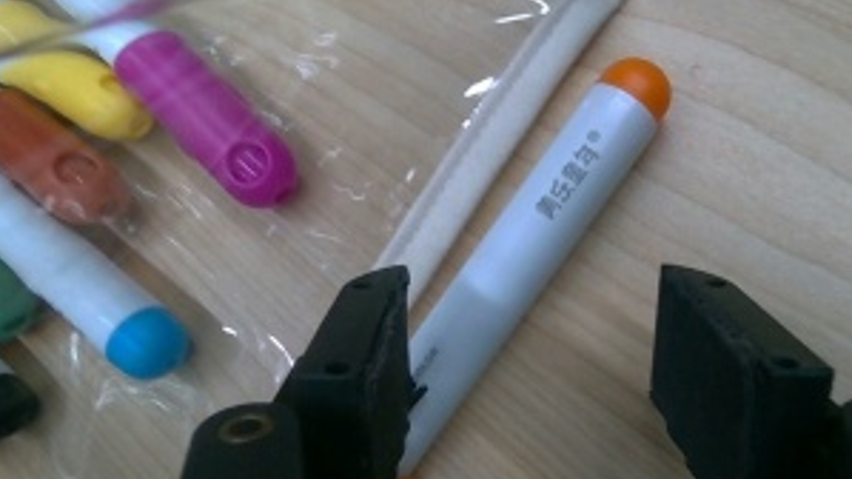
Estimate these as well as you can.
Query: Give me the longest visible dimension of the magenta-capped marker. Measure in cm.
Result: 4.7 cm
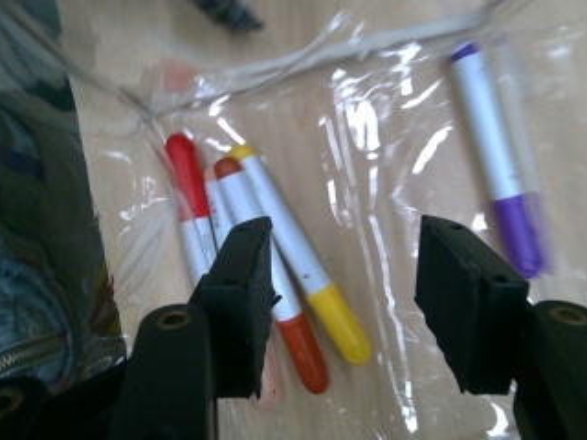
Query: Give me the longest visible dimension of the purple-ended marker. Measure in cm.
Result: 13.4 cm
